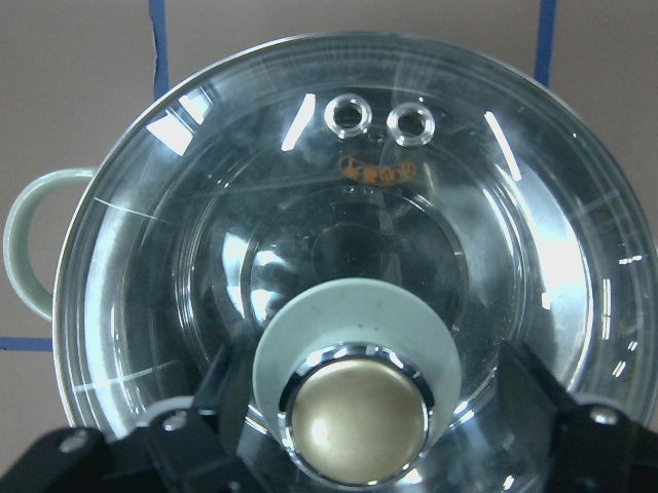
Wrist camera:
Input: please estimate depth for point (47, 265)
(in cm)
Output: 33.1cm.
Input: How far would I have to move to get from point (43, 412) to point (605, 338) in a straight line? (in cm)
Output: 36.9cm.
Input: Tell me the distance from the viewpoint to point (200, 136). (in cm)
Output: 18.0cm.
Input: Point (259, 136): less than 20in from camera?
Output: Yep.
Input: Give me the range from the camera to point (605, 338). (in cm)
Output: 18.6cm.
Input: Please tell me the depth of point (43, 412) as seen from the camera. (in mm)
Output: 350mm.
